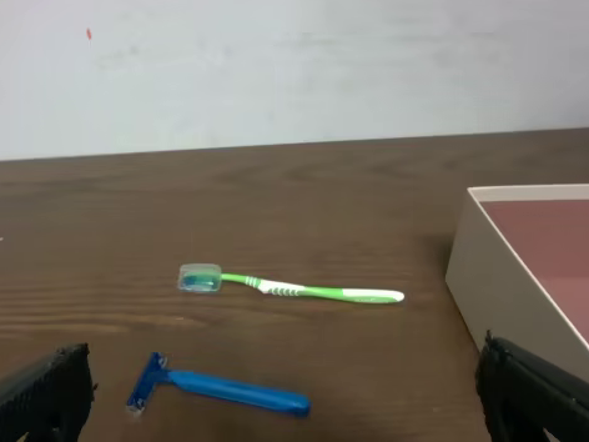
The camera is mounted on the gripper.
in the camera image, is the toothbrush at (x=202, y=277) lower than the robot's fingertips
no
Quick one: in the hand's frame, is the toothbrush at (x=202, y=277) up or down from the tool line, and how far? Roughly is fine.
down 5 in
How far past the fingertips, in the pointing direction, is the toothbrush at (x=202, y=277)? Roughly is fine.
9 in
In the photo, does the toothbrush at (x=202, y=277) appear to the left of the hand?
yes
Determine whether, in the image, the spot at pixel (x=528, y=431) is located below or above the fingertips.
below
